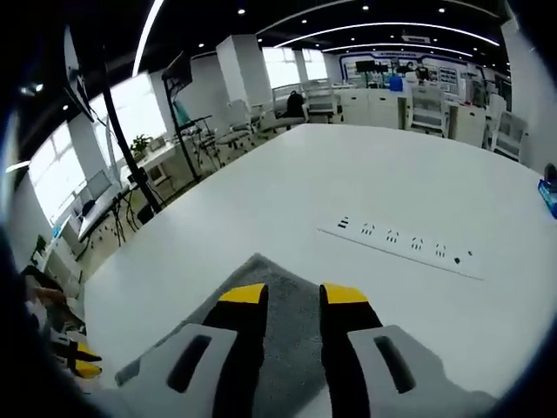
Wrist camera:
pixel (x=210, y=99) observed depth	150.4 inches
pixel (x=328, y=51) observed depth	207.2 inches
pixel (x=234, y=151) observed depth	125.5 inches
